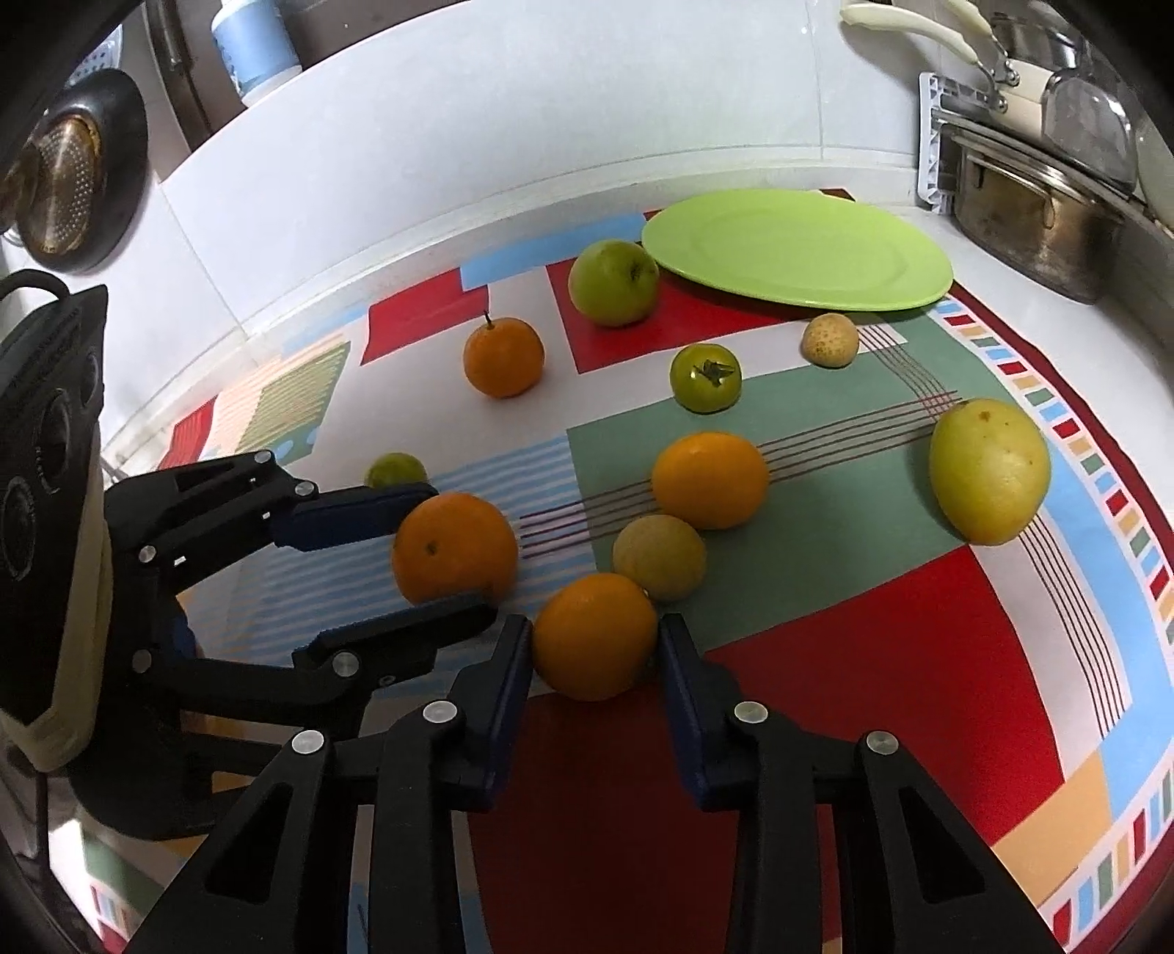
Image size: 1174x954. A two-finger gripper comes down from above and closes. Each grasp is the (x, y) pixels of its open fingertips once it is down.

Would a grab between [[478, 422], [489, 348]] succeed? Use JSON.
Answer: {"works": true}

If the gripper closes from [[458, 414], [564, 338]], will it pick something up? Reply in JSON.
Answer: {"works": true}

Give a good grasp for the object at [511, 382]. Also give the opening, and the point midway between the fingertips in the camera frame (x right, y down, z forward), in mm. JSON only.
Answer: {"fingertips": [[456, 398], [564, 350]], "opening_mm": 60, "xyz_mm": [-42, -65, 217]}

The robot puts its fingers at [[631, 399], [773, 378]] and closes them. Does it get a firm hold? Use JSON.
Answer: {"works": true}

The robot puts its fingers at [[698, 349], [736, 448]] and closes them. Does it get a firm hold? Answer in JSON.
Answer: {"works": true}

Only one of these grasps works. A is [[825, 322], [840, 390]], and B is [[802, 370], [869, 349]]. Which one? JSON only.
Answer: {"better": "B", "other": "blocked"}

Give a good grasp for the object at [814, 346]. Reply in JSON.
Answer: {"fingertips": [[766, 365], [884, 342]]}

